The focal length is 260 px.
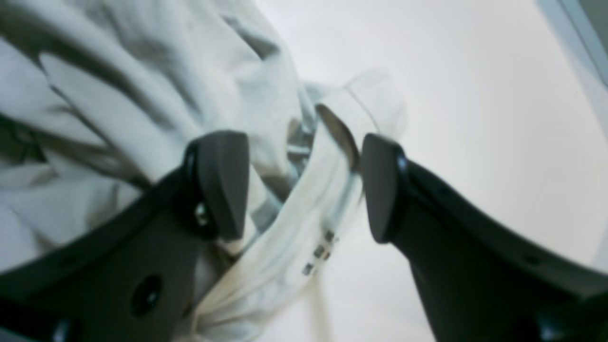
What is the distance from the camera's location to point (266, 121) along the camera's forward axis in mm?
174

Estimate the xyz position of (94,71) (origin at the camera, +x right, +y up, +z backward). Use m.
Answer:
(-0.117, 0.056, -0.143)

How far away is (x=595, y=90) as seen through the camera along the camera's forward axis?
312mm

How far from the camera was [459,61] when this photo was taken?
0.252m

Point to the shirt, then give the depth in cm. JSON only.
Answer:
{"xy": [313, 209], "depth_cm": 18.4}

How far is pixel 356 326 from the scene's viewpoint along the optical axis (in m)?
0.208

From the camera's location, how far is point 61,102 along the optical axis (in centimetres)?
13.9

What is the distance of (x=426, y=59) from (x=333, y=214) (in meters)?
0.171

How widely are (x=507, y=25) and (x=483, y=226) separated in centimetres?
32.5

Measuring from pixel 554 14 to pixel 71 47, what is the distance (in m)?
0.468

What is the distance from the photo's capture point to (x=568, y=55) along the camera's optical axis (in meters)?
0.302

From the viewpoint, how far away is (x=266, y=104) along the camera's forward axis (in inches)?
7.01

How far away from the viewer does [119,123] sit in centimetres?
14.0

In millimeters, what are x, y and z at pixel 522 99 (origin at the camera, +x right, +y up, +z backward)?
(231, 76, -273)

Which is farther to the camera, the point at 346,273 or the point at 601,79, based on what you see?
the point at 601,79

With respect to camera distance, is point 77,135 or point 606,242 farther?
point 606,242

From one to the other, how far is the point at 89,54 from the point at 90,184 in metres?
0.072

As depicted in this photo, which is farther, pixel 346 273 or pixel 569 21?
pixel 569 21
